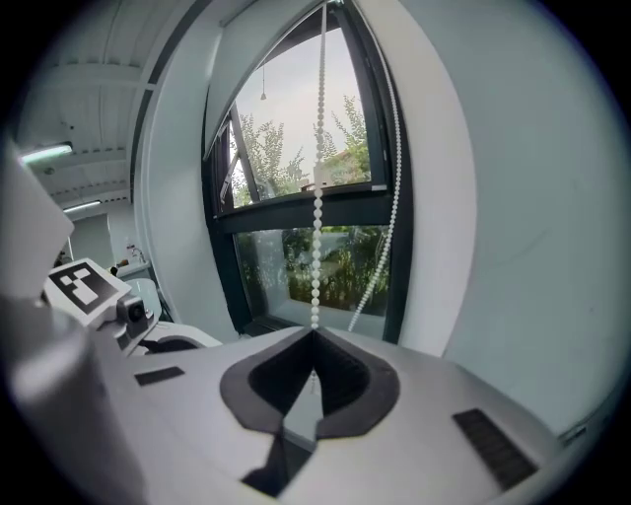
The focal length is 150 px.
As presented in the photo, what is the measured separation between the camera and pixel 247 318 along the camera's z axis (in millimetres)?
811

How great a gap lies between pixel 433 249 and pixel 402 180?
140mm

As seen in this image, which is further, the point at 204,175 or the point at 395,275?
the point at 204,175

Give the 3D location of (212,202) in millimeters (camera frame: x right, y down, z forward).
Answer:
(-488, -235, 589)

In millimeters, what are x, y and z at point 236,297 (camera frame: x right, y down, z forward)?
(-449, 243, 744)

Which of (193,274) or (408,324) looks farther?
(193,274)

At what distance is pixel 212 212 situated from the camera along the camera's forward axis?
1.975ft

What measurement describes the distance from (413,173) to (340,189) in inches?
6.44

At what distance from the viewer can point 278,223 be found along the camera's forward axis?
1.502ft

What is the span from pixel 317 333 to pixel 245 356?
0.05m

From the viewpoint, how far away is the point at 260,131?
1.904 ft

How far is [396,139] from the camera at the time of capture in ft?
0.73

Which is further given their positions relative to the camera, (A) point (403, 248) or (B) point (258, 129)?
(B) point (258, 129)

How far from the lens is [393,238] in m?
0.28

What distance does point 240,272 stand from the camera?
2.514 ft

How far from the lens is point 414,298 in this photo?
10.93 inches

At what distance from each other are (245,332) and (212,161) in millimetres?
918

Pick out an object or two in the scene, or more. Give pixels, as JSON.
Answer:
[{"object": "white beaded pull chain", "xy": [317, 247]}]
